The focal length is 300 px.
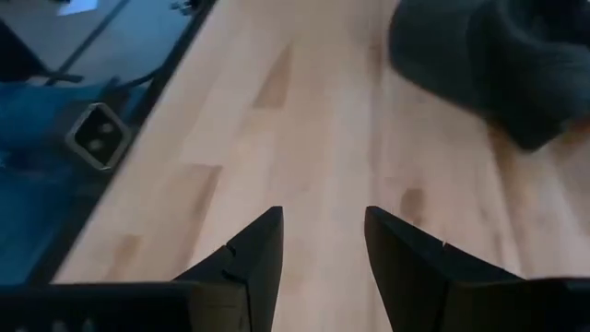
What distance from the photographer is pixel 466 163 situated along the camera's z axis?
0.240 m

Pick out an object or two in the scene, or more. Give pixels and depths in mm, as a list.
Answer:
- hat (499, 55): 241 mm

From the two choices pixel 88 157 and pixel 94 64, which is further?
pixel 94 64

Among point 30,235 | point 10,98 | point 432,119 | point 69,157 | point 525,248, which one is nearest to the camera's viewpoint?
point 525,248

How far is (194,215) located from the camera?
0.235m

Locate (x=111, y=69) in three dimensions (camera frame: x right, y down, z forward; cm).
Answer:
(-109.8, -56.3, 171.4)

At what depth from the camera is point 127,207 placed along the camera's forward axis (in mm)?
244

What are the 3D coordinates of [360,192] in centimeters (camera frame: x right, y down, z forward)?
(4.7, 2.0, 23.4)

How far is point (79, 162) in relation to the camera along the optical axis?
23.5cm

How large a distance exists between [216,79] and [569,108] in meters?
0.310

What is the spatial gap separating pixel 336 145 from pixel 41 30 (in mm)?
2678

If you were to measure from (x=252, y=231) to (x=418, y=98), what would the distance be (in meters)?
0.252

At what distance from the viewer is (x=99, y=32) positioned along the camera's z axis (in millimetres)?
1949

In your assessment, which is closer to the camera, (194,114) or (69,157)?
(69,157)

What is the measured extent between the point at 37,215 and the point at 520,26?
562mm

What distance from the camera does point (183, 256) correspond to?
8.54 inches

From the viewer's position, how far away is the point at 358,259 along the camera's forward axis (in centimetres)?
20.5

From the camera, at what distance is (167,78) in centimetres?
33.1
